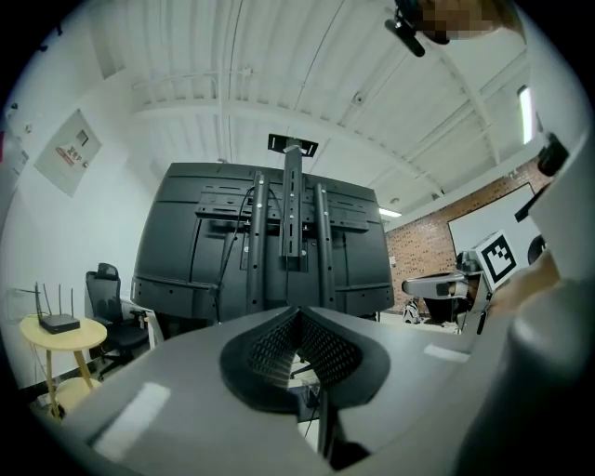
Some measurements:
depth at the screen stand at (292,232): 18.1 inches
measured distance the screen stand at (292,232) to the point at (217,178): 17.1 inches
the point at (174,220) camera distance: 17.9 inches
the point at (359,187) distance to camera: 30.1 inches
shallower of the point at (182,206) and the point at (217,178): the point at (182,206)
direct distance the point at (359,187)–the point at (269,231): 23.9 inches
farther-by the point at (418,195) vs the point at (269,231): 84.5 inches
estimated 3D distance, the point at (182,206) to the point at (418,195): 161.8 inches
